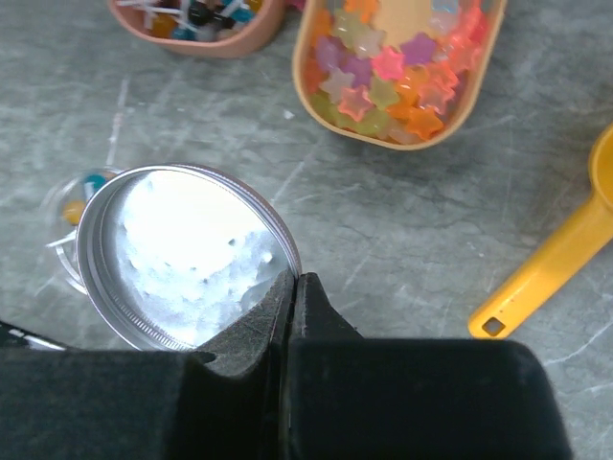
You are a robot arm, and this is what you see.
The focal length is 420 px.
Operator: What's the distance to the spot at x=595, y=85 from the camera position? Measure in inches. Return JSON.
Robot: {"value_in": 9.8}
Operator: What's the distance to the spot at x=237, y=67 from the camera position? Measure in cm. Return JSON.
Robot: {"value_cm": 27.8}
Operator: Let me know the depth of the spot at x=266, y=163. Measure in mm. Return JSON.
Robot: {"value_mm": 287}
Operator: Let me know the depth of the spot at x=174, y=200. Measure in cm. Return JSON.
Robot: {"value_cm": 14.4}
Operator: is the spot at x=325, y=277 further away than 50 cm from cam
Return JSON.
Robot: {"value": false}
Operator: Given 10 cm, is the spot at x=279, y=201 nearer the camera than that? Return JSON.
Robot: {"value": false}
